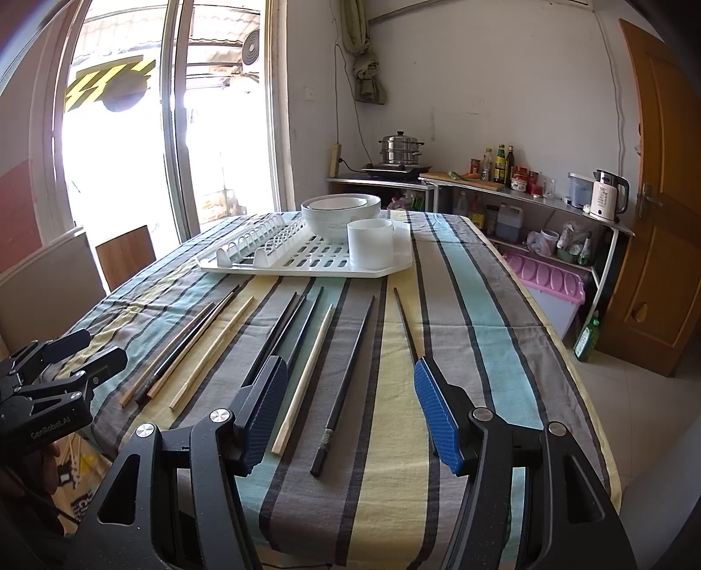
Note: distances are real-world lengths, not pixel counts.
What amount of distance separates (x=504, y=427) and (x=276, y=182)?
1.717m

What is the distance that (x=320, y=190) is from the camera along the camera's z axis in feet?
5.523

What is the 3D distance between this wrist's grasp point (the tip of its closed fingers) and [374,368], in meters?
0.120

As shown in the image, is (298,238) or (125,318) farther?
(298,238)

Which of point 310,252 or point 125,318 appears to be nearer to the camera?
point 125,318

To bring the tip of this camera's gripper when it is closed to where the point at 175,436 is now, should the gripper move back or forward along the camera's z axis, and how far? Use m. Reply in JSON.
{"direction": "back", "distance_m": 0.066}

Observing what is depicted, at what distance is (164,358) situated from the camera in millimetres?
248

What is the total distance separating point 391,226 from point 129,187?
131.7cm

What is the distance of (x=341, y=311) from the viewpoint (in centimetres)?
32.5

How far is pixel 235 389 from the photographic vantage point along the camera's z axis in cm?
21.9

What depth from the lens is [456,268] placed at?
1.367 ft

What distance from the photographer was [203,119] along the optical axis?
204.7cm

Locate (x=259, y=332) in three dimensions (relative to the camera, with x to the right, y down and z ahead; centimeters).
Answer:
(-10.1, 4.3, 29.3)

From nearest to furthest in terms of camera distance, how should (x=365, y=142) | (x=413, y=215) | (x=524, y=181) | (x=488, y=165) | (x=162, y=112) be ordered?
(x=413, y=215), (x=162, y=112), (x=524, y=181), (x=488, y=165), (x=365, y=142)

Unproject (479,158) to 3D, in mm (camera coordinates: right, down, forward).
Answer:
(850, -874, 1438)

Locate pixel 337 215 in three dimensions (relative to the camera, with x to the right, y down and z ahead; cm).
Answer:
(-1.9, -13.6, 45.1)

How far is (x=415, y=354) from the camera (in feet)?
0.829

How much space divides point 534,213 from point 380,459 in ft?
5.734

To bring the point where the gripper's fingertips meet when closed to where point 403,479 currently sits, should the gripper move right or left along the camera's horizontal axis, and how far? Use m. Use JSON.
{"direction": "right", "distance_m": 0.035}

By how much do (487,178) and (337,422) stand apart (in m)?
1.730

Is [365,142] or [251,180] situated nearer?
[365,142]

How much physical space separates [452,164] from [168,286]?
5.822 feet

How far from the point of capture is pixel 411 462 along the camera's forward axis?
158 mm

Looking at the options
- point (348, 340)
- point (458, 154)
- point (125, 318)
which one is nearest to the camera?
point (348, 340)

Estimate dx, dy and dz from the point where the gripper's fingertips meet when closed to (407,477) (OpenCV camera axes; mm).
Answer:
(39, 86, 18)

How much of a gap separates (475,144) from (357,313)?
5.522ft

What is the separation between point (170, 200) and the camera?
1.099 m
